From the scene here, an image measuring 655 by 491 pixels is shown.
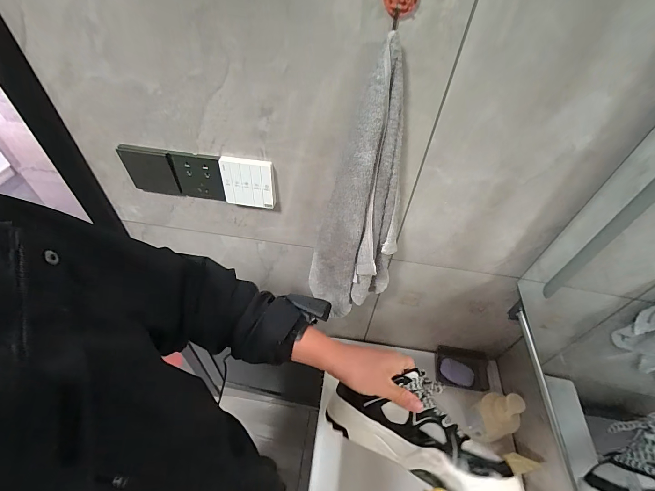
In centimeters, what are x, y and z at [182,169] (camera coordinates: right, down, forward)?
(-24.4, -12.8, 53.2)

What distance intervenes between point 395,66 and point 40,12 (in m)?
0.437

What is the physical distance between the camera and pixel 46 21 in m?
0.392

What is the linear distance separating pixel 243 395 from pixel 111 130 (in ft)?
4.393

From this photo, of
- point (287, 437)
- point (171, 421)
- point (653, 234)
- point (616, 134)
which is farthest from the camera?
point (287, 437)

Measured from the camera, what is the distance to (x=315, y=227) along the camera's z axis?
23.65 inches

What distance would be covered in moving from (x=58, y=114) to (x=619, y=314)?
1.075m

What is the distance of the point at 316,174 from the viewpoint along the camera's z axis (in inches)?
20.24

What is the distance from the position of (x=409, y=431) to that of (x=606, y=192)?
0.443m

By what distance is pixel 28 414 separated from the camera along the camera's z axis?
181mm

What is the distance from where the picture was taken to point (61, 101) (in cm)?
47.4

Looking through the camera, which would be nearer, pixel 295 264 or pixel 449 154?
pixel 449 154

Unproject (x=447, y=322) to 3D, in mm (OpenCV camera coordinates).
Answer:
(293, 189, 772)

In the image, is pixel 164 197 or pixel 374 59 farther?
pixel 164 197

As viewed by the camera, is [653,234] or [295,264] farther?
[295,264]

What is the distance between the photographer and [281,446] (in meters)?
1.387

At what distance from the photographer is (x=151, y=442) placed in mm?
275

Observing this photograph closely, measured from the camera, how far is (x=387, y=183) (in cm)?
46.3

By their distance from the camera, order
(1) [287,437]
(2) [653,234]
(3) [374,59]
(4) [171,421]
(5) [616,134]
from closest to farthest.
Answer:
(4) [171,421] < (3) [374,59] < (5) [616,134] < (2) [653,234] < (1) [287,437]

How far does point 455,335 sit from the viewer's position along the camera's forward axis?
31.68 inches

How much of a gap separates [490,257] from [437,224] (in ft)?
0.442

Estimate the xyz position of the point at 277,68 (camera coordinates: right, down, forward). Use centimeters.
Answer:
(-6.5, -22.7, 40.6)

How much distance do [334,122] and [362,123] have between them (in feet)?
0.215
